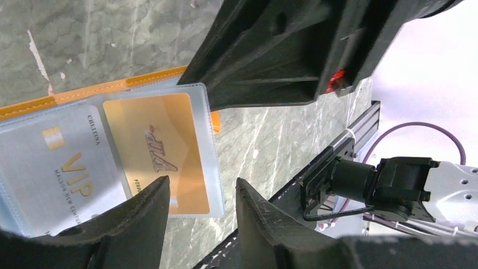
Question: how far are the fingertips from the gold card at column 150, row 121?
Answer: 4.8 centimeters

